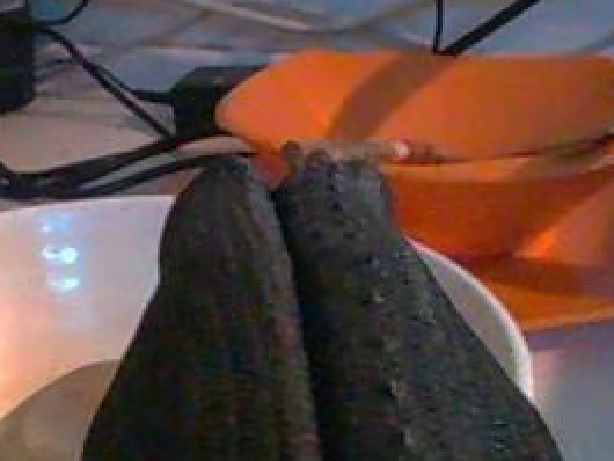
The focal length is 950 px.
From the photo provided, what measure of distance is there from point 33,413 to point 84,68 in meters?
0.383

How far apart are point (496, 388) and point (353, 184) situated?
29 mm

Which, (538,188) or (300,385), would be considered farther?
(538,188)

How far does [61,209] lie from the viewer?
0.852 feet

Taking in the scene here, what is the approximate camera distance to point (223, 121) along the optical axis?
0.374m

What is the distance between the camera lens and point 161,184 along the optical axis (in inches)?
18.34

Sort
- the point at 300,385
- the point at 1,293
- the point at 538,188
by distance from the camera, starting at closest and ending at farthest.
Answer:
the point at 300,385, the point at 1,293, the point at 538,188

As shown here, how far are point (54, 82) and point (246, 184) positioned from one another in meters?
0.580

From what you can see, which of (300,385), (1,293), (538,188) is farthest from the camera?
(538,188)

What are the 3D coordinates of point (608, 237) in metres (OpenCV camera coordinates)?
(0.121, 0.002, 0.396)

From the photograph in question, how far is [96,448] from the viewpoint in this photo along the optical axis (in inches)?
2.59

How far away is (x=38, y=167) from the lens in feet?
1.670

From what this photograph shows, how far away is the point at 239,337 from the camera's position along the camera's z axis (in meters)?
0.067

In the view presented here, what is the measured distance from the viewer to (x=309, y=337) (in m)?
0.071

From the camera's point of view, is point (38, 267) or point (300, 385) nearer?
point (300, 385)

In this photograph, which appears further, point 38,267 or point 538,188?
point 538,188

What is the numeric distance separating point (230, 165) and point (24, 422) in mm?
170

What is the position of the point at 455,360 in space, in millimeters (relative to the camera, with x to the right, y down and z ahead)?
(10, 9, 69)

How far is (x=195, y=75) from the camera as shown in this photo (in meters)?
0.578

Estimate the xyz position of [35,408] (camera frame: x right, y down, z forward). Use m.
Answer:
(-0.071, 0.046, 0.242)

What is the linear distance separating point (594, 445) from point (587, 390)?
30mm

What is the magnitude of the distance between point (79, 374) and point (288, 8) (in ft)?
1.216

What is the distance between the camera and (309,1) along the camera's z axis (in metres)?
0.566
